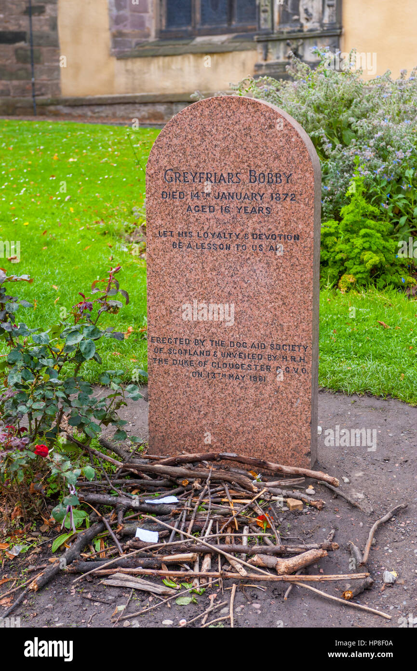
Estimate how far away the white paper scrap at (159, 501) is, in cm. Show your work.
Edges: (144, 501), (177, 499)
Real size ≈ 17.2 cm
Size in the image = √((177 − 144)² + (501 − 499)²) = 33 px
Focal length ≈ 630 px
Depth = focal length × real size ÷ size in the image = 630 × 17.2 ÷ 33 = 328.4 cm
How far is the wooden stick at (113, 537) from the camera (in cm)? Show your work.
Edges: (102, 516), (122, 553)
Real size ≈ 20.3 cm
Size in the image = √((122 − 102)² + (553 − 516)²) = 42 px
Depth = focal length × real size ÷ size in the image = 630 × 20.3 ÷ 42 = 304.5 cm
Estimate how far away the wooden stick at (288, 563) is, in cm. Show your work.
Edges: (247, 562), (327, 554)
Real size ≈ 36.0 cm
Size in the image = √((327 − 247)² + (562 − 554)²) = 80 px
Depth = focal length × real size ÷ size in the image = 630 × 36.0 ÷ 80 = 283.5 cm
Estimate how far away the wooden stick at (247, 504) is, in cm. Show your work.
Edges: (221, 530), (266, 488)
Real size ≈ 31.2 cm
Size in the image = √((266 − 221)² + (530 − 488)²) = 62 px
Depth = focal length × real size ÷ size in the image = 630 × 31.2 ÷ 62 = 317.0 cm
